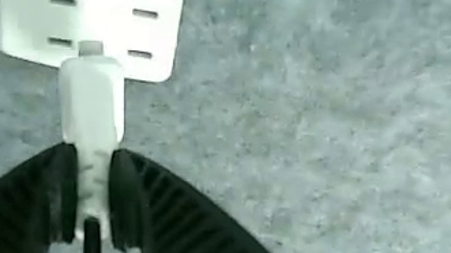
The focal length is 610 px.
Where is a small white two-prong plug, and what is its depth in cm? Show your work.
Pixel: (93, 104)
Edge pixels: (91, 41), (91, 216)
Size in the image = 216 − 41 = 175 px
Actual size ≈ 4.0 cm
Depth = focal length × actual size ÷ size in the image = 610 × 4.0 ÷ 175 = 13.9 cm
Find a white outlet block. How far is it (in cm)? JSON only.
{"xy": [90, 6], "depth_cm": 16.3}
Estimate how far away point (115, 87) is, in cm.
13.4
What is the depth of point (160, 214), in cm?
10.9
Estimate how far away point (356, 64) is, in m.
0.18
